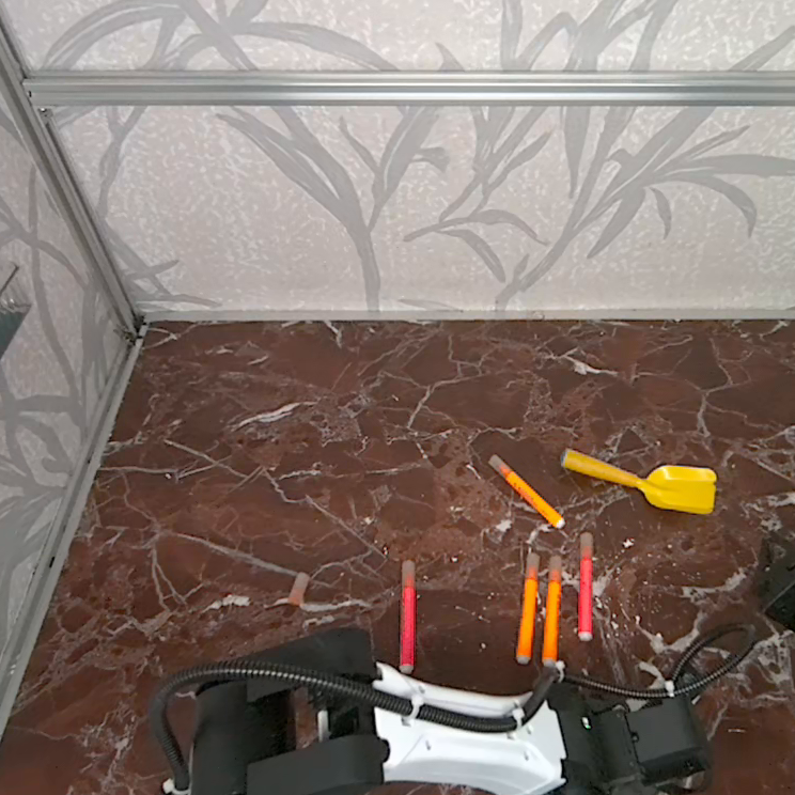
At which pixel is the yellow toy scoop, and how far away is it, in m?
(676, 487), 1.035 m
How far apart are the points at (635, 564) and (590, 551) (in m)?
0.057
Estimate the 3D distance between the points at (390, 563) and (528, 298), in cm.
50.2
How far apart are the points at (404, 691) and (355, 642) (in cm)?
4.5
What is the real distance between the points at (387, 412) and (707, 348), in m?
0.500
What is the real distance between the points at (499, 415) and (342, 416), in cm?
22.4
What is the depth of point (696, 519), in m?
1.007
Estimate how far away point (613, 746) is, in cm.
63.1
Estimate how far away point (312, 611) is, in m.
0.927
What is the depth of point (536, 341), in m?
1.210
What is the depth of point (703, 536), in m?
0.997
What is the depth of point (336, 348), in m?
1.204
